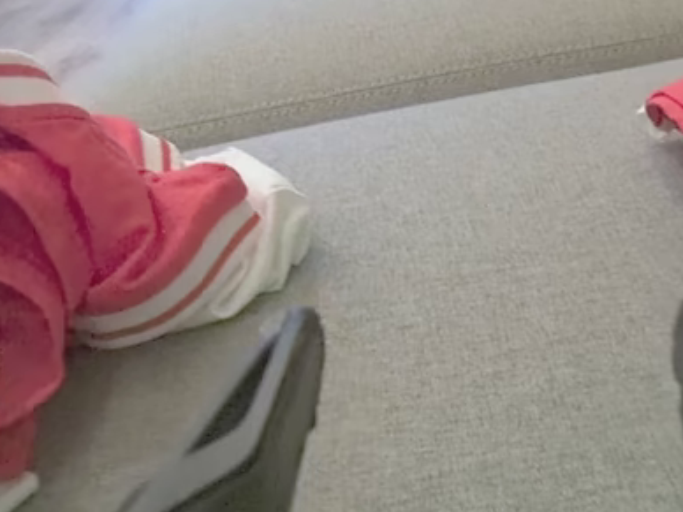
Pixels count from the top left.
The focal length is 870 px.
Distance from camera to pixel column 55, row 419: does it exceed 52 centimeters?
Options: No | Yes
No

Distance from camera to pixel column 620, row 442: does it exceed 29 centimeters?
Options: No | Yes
No

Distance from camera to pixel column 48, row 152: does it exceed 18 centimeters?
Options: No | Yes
Yes

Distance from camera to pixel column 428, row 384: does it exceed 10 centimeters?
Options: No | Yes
Yes

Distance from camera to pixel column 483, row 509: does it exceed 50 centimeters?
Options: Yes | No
No

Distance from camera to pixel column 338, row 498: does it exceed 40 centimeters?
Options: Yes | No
No

